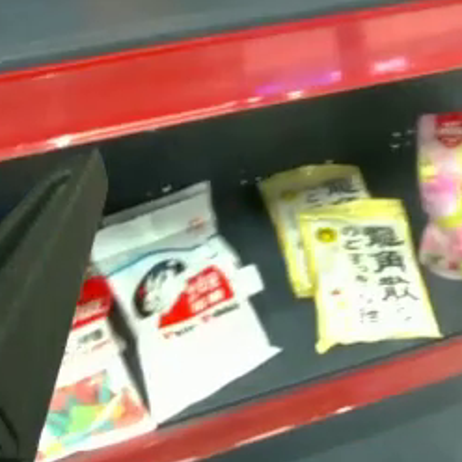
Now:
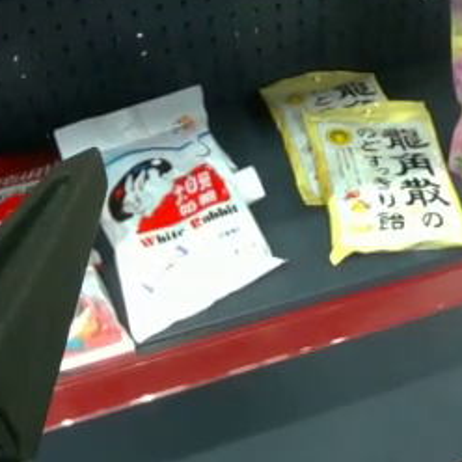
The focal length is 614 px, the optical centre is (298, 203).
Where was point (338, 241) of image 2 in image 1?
[323, 333]
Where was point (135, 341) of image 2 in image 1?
[156, 422]
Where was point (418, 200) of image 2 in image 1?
[391, 296]
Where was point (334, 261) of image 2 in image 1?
[320, 351]
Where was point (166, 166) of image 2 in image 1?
[180, 267]
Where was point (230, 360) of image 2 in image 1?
[235, 434]
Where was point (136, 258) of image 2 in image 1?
[157, 349]
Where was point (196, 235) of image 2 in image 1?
[206, 329]
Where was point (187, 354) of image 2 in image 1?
[198, 432]
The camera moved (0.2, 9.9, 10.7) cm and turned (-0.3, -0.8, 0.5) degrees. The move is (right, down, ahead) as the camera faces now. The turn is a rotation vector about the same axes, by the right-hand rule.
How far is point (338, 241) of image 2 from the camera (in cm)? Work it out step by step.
Same point in image 1: (323, 333)
Lens distortion: small
Without the rotation = (323, 333) rotated by (0.3, 0.8, -0.5) degrees = (333, 329)
Shift in y = 329 - 241 = 88 px
Pixels from centre = 329 - 203 = 126 px
Depth = (focal length * move down - pixels from centre * move ahead) / shift = (614 * 9.9 - 126 * 10.7) / 88 = (6078.6 - 1348.2) / 88 = 4730.4 / 88 = 53.8 cm
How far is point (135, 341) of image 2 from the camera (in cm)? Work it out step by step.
Same point in image 1: (156, 422)
Lens distortion: small
Without the rotation = (156, 422) rotated by (0.3, 0.8, -0.5) degrees = (167, 419)
Shift in y = 419 - 341 = 78 px
Pixels from centre = 419 - 203 = 216 px
Depth = (focal length * move down - pixels from centre * move ahead) / shift = (614 * 9.9 - 216 * 10.7) / 78 = (6078.6 - 2311.2) / 78 = 3767.4 / 78 = 48.3 cm
